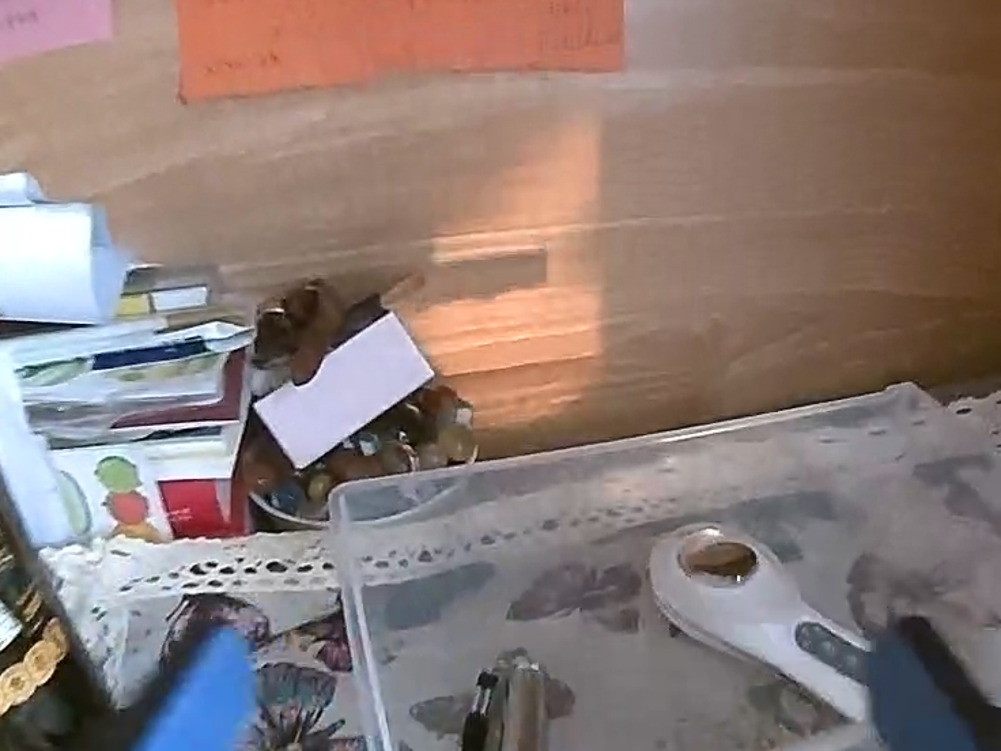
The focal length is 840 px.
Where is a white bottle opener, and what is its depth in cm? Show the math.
Position in the image: (722, 585)
Opposite edges: (747, 658), (790, 575)
Apparent size = sqrt((790 - 747)^2 + (658 - 575)^2) = 93 px
Actual size: about 3.4 cm
Distance from the camera = focal length * actual size / apparent size = 840 * 3.4 / 93 = 30.7 cm
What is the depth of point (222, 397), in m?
0.291
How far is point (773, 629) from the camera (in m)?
0.288
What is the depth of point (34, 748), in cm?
23.1
